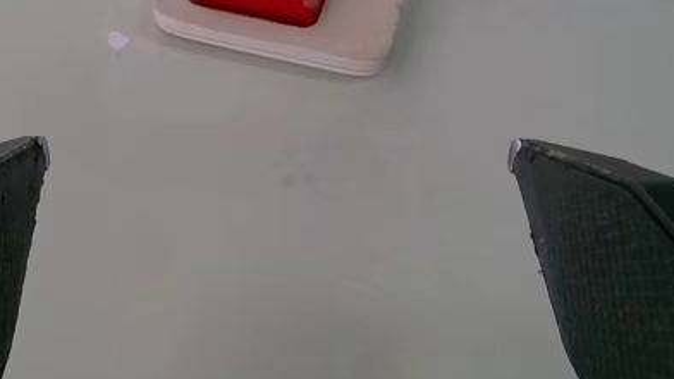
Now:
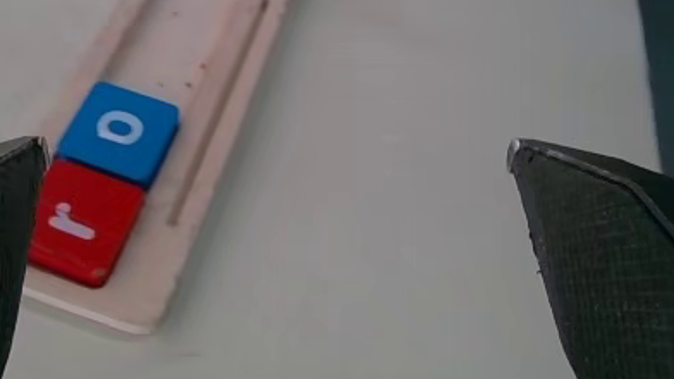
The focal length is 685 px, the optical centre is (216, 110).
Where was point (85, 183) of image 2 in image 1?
out of view
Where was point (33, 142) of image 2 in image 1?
on the gripper
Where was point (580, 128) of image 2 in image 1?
out of view
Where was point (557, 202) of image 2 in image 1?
on the gripper
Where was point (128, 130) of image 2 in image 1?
out of view
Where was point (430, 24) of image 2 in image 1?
out of view
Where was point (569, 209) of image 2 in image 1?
on the gripper
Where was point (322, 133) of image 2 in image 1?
out of view
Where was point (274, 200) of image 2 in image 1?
out of view
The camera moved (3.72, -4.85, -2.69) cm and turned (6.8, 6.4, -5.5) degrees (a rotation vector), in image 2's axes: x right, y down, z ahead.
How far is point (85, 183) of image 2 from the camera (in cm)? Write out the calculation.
Same point in image 1: out of view, so can't triangulate
Depth ≈ 20.3 cm
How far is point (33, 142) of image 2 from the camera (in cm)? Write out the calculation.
Same point in image 1: it moves with the camera, so can't triangulate
Depth ≈ 9.7 cm
